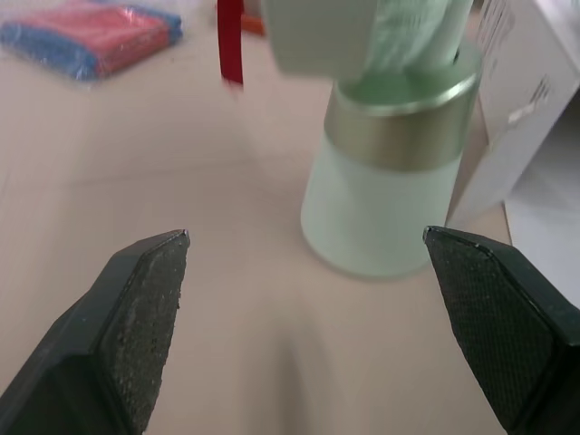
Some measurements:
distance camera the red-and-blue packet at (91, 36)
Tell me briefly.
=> Maybe 34.5 cm.
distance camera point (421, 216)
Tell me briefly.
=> Maybe 16.3 cm.
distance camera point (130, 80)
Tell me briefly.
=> Maybe 34.2 cm.
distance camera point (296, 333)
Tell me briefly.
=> Maybe 16.5 cm.
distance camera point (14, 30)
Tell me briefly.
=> Maybe 36.1 cm.
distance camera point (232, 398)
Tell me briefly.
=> Maybe 14.4 cm.
